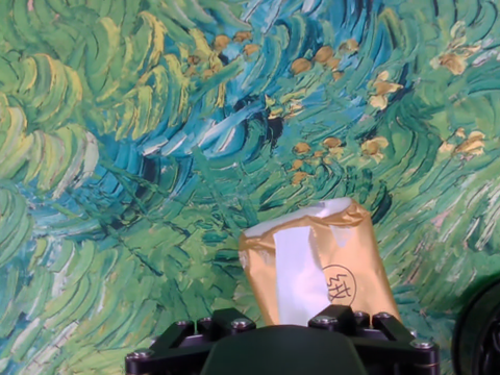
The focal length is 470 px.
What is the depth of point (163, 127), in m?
0.374
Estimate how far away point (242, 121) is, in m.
0.375
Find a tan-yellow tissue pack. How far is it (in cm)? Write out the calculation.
Pixel: (309, 256)
Edge pixels: (253, 291), (378, 254)
Size in the image = √((378 - 253)² + (291 - 254)²) = 130 px
Actual size ≈ 9.1 cm
Distance from the camera = focal length × actual size / size in the image = 470 × 9.1 / 130 = 32.9 cm
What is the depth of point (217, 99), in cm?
37.5
